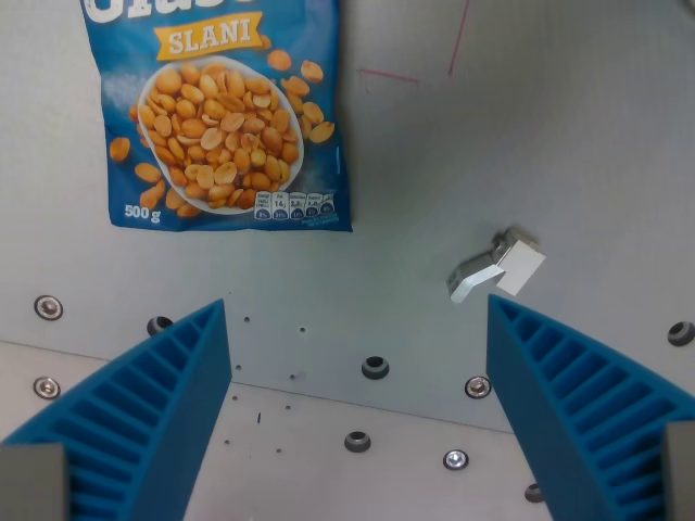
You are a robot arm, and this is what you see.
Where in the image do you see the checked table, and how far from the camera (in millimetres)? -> I don't see any checked table in this image.
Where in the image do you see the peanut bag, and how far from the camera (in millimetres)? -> x=223, y=114, 349 millimeters
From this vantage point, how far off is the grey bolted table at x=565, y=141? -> 378 millimeters
